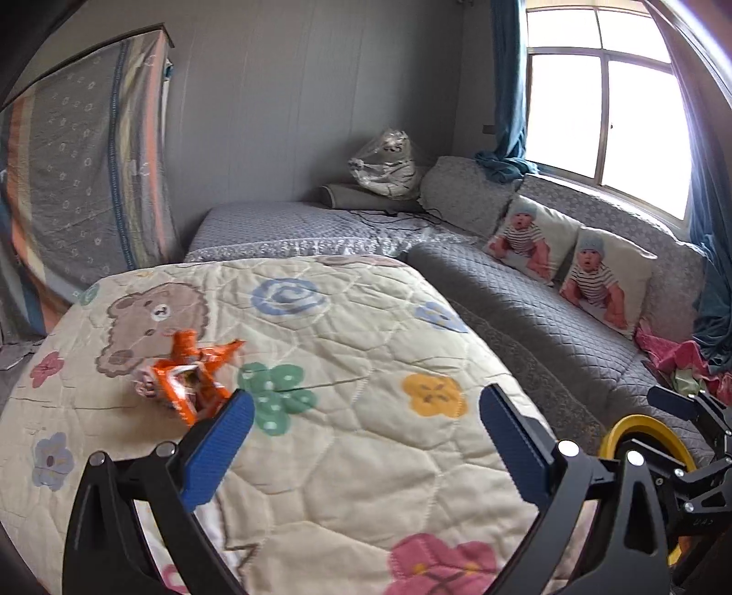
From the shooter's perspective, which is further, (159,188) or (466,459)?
(159,188)

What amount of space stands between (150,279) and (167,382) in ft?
1.239

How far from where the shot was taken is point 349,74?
1475 mm

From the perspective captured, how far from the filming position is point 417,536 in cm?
14.6

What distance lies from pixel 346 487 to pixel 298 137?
200.3 centimetres

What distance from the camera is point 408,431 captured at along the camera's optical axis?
0.229 m

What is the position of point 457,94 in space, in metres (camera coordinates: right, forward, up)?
(0.802, 1.835, 1.922)

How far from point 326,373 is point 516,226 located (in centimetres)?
122.5

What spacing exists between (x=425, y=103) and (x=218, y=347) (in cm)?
240.6

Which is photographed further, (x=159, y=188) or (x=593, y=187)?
(x=593, y=187)

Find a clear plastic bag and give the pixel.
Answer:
(389, 165)

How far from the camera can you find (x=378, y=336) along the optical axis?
0.341 metres

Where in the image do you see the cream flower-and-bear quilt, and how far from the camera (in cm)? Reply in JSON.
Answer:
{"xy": [348, 458], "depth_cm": 20.5}

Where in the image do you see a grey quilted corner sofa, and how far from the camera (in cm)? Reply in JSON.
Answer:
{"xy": [549, 311], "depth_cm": 75.8}

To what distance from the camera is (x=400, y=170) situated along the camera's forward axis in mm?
1796

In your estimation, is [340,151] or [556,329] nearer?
[556,329]

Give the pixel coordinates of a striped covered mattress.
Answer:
[87,174]

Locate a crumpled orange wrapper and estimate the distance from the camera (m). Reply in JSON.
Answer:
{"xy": [190, 382], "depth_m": 0.215}

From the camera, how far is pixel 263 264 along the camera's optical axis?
50.3 centimetres

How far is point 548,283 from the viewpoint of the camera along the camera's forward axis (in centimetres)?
101.5

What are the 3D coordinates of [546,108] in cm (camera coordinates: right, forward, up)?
(129.3, 130.6, 146.2)

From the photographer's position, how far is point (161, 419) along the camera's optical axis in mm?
205
